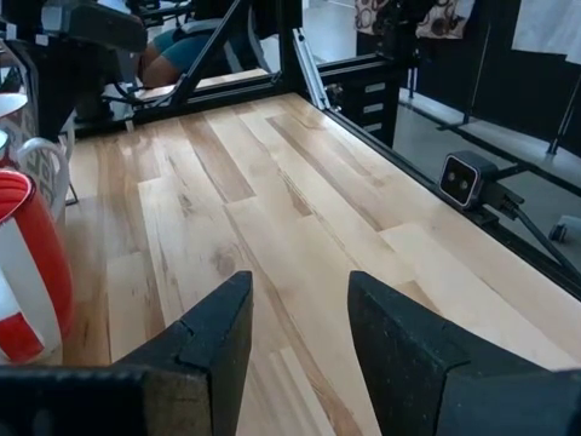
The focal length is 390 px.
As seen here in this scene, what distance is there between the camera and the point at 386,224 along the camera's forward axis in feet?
1.35

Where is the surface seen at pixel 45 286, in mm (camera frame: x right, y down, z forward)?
(-142, 40, 218)

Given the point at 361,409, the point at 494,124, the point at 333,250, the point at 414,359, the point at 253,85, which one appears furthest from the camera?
the point at 494,124

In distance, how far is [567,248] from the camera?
148.6 centimetres

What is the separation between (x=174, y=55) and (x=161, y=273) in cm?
175.6

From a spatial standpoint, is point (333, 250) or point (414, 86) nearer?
point (333, 250)

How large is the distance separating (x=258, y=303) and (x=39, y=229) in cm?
17.9

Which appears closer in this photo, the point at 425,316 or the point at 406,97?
the point at 425,316

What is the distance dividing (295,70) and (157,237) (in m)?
0.45

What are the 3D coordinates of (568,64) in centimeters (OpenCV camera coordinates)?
(124.3, -68.6, 181.4)

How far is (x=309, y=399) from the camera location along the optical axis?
10.37 inches

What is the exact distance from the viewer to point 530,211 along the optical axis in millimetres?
1700

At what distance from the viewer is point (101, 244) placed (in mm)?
407

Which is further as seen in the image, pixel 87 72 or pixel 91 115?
pixel 91 115

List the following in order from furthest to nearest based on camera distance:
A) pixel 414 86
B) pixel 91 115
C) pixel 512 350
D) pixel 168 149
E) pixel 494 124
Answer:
pixel 414 86 > pixel 494 124 > pixel 91 115 > pixel 168 149 > pixel 512 350

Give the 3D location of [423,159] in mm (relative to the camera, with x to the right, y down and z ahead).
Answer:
(698, -310, 2112)

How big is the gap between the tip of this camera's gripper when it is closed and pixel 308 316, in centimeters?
21.9

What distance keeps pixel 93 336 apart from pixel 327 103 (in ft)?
1.70

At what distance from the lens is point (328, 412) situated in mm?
255

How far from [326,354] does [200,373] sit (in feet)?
0.82

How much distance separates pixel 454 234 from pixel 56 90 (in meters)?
0.37

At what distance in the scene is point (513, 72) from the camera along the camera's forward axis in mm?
2062

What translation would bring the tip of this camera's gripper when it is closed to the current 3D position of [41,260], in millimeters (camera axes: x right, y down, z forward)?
(-145, 4, 103)

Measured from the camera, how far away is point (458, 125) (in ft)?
7.85

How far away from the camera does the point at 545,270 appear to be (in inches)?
13.73

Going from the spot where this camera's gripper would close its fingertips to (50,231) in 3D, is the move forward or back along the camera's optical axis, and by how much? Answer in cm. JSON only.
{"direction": "forward", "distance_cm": 11.3}

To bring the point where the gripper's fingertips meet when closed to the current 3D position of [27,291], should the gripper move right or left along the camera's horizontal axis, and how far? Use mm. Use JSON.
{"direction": "left", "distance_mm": 146}
